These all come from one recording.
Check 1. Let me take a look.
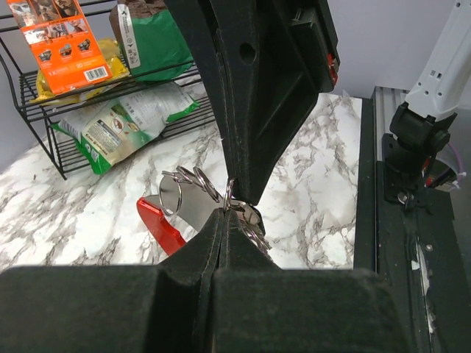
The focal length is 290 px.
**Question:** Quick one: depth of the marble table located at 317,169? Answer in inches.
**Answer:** 23.0

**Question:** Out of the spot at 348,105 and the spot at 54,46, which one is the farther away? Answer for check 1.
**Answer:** spot at 348,105

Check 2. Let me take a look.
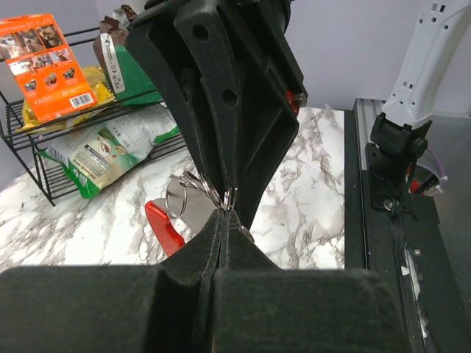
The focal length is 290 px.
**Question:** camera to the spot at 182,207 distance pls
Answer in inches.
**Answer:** 6.8

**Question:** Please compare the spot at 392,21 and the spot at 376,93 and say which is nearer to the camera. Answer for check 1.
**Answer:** spot at 392,21

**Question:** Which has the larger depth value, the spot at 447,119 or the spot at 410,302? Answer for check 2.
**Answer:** spot at 447,119

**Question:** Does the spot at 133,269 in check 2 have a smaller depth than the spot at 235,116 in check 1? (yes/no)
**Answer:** Yes

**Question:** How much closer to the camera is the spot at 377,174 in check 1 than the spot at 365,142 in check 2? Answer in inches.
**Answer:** 4.3

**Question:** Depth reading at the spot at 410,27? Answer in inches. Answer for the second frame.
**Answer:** 25.7

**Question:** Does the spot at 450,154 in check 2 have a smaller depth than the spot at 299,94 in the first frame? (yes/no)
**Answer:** No

